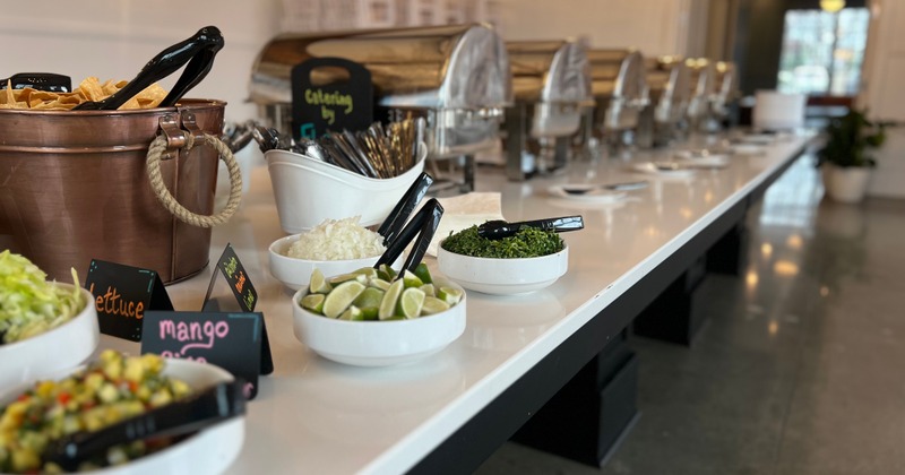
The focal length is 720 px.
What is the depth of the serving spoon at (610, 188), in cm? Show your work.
Edges: (563, 191), (647, 185)
Physical size across the line of sight ≈ 25.5 cm
Size in pixels = √((647 - 563)² + (191 - 185)²) = 84 px
Distance from the camera = focal length × physical size / size in pixels = 720 × 25.5 / 84 = 218.6 cm
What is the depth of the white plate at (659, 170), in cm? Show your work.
Edges: (631, 168), (694, 171)
Physical size across the line of sight ≈ 22.9 cm
Size in pixels = √((694 - 631)² + (171 - 168)²) = 63 px
Distance from the camera = focal length × physical size / size in pixels = 720 × 22.9 / 63 = 261.7 cm
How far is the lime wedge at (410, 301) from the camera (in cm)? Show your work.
Edges: (412, 287), (412, 318)
Physical size across the line of sight ≈ 3.2 cm
Size in pixels = 318 - 287 = 31 px
Distance from the camera = focal length × physical size / size in pixels = 720 × 3.2 / 31 = 74.3 cm
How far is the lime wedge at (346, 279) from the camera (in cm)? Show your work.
Edges: (329, 280), (368, 278)
Physical size across the line of sight ≈ 4.2 cm
Size in pixels = √((368 - 329)² + (280 - 278)²) = 39 px
Distance from the camera = focal length × physical size / size in pixels = 720 × 4.2 / 39 = 77.5 cm
